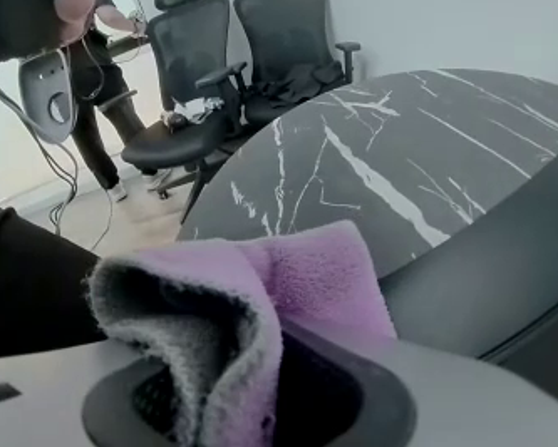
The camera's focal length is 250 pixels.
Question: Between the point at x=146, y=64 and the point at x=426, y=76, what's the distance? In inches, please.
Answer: 71.3 inches.

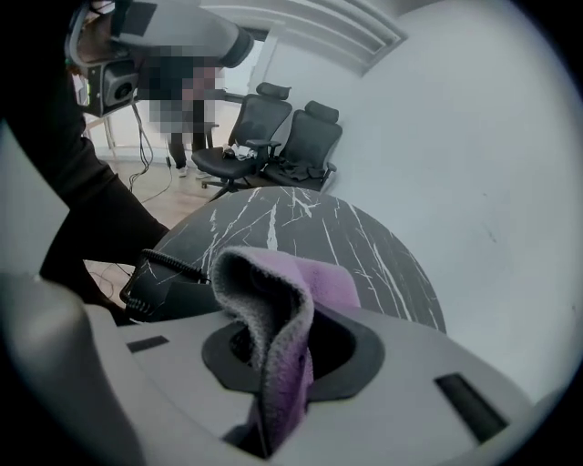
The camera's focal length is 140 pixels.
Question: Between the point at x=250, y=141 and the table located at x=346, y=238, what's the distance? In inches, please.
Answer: 33.3 inches.

